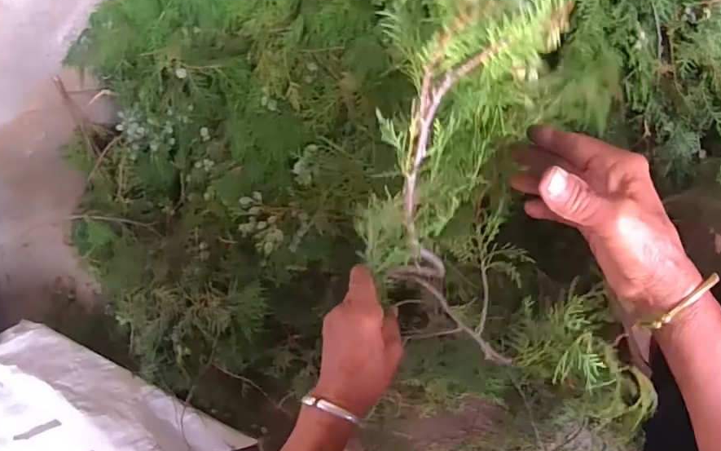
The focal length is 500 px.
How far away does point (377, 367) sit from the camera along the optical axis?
416mm

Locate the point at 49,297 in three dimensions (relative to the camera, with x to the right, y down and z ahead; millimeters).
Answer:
(-776, 214, 1072)

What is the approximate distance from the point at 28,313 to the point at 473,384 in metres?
1.08

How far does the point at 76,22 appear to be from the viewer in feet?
2.77

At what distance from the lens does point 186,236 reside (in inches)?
33.35

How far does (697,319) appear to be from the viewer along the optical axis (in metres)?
0.26

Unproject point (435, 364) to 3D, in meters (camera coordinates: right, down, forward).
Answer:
(0.108, 0.213, 0.740)

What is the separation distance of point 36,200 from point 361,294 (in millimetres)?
1020

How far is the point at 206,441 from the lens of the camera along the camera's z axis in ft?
2.58

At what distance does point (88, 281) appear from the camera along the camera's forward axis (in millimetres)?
1051

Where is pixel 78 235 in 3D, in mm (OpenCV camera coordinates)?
(-673, 54, 1064)

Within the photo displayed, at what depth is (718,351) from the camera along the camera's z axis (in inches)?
9.76

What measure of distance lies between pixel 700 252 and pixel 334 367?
1.935 ft

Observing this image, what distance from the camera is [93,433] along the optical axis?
28.36 inches

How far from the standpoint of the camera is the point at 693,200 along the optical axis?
621mm
